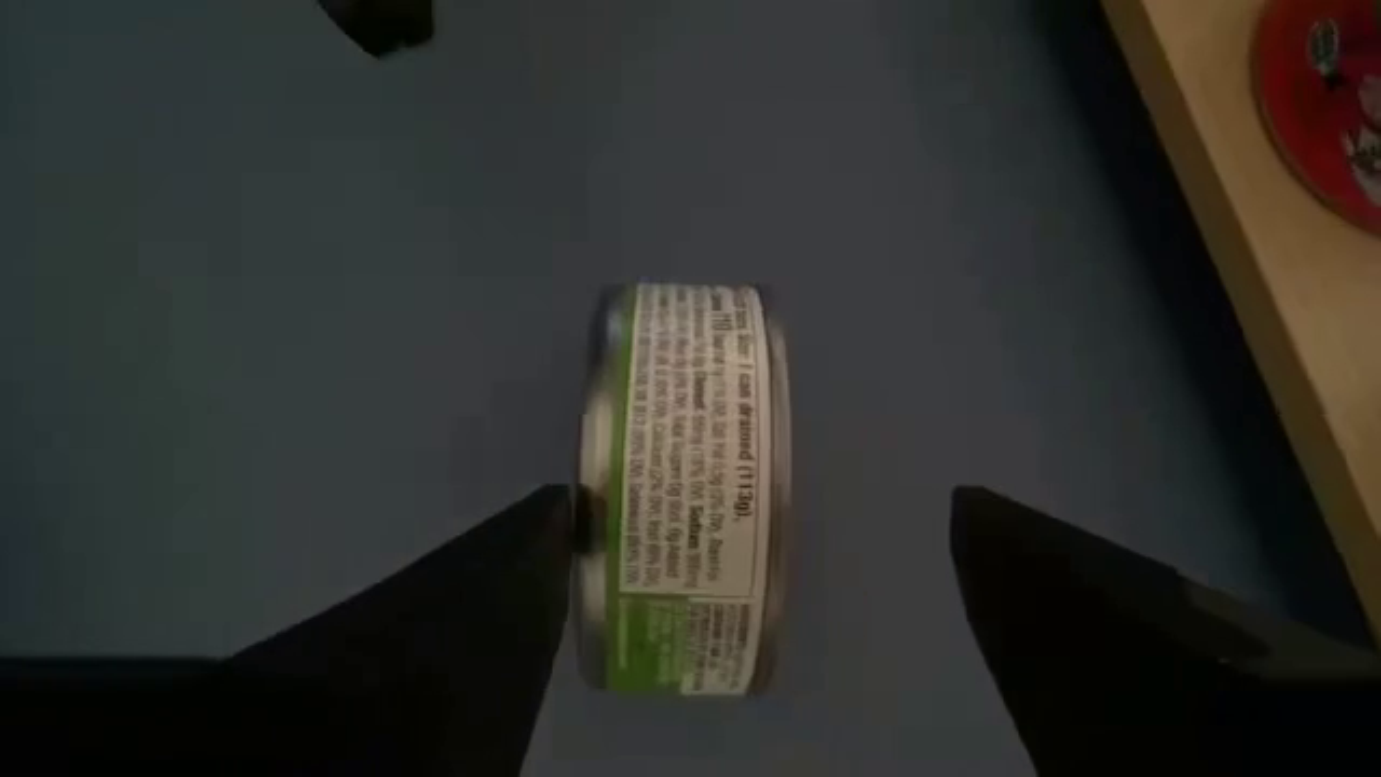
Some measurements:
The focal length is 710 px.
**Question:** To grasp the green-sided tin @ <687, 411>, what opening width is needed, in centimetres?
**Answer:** 3.2cm

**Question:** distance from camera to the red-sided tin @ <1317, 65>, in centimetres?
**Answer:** 16.0cm

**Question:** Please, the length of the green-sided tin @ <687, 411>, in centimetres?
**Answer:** 7.2cm

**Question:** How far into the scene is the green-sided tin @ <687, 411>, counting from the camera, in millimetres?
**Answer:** 114mm

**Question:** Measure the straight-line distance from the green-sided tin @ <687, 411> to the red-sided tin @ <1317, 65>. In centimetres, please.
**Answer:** 17.0cm

